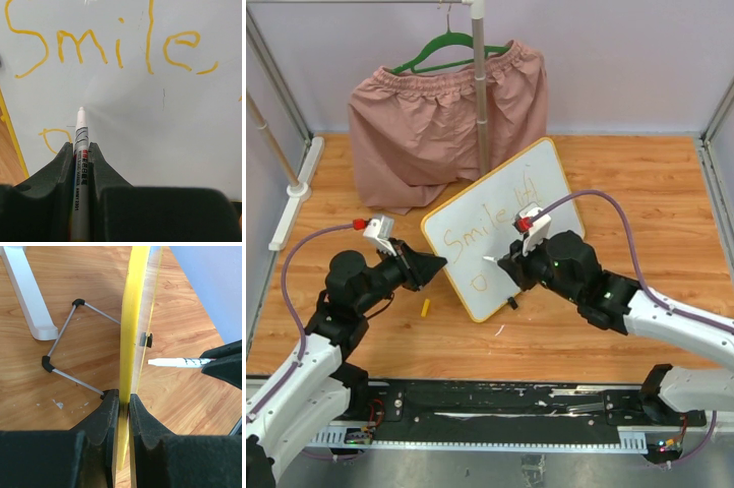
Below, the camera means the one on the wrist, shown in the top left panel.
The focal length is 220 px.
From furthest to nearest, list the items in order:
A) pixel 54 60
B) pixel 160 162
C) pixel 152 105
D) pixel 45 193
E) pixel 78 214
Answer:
pixel 160 162
pixel 152 105
pixel 54 60
pixel 78 214
pixel 45 193

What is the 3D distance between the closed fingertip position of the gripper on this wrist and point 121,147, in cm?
8.8

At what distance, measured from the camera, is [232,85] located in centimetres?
18.6

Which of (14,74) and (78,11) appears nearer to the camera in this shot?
(78,11)

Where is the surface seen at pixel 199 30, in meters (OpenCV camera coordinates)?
(0.056, -0.065, 0.164)

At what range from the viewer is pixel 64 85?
18.8 cm

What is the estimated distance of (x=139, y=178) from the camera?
259mm

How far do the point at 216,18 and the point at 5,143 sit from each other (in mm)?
317

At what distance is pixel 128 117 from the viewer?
0.206 meters

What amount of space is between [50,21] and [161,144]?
0.153 meters

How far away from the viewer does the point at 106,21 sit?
0.159 meters

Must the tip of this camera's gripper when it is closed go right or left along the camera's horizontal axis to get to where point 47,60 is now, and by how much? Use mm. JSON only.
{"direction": "left", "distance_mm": 34}

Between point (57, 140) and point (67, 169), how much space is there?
0.139 m

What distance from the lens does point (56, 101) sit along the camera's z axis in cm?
19.8

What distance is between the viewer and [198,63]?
17.7cm

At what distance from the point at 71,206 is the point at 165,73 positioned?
13.0 centimetres

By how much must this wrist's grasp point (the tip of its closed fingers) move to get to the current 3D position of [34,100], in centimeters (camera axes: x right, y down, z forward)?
(-5.6, -3.8, 5.0)

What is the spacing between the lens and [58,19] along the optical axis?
157mm

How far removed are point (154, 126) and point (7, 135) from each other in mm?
245

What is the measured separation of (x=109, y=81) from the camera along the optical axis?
0.611ft

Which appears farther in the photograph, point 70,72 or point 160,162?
point 160,162

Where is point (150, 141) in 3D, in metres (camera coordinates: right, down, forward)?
(0.029, 0.021, 0.224)

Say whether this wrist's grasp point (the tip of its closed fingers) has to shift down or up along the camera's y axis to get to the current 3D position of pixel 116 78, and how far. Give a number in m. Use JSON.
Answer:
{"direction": "up", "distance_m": 0.054}

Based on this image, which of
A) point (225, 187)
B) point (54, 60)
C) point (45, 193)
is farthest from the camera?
point (225, 187)

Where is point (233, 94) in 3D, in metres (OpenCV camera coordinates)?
(0.091, -0.022, 0.191)

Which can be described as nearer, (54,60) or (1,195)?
(1,195)

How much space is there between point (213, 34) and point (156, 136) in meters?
0.100
